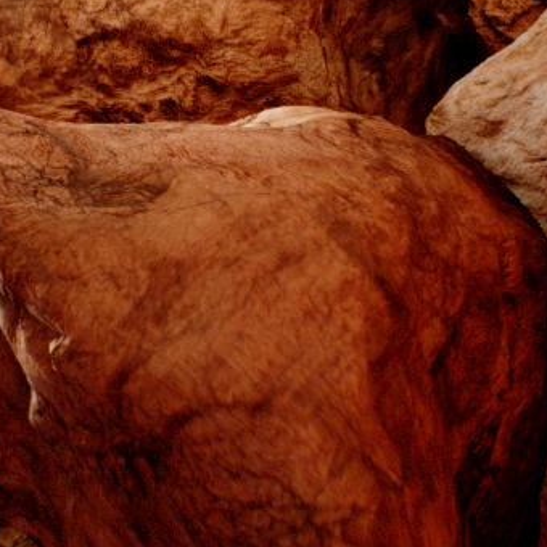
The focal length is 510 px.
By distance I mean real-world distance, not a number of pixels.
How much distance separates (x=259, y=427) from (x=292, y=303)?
1151mm

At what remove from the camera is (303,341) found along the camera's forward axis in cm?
424

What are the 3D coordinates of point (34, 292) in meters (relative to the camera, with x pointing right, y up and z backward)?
(-2.05, -0.16, -4.23)

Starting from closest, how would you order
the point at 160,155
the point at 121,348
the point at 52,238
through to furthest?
the point at 121,348, the point at 52,238, the point at 160,155

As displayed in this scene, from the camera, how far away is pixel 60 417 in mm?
4434

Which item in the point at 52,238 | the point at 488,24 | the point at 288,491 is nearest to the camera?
the point at 288,491

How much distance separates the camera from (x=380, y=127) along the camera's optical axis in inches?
322

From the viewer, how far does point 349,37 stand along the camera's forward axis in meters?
17.9

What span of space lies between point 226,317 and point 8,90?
57.9 ft

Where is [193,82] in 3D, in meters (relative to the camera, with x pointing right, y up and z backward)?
(-2.87, 6.93, -17.66)

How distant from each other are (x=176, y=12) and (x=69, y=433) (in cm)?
1573

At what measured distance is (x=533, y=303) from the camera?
8.54 m

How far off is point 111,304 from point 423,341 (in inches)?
118

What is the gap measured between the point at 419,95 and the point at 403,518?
1746 centimetres

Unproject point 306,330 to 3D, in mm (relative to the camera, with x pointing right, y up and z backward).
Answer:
(234, -424, -4328)

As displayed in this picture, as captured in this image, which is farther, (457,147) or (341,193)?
(457,147)

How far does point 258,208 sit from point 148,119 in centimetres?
1525

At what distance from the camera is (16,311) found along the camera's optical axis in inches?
177

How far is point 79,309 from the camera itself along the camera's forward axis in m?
4.09

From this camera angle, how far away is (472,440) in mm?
6430

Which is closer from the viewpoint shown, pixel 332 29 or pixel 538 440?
pixel 538 440

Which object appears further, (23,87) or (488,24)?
(23,87)

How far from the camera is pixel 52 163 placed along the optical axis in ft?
19.0
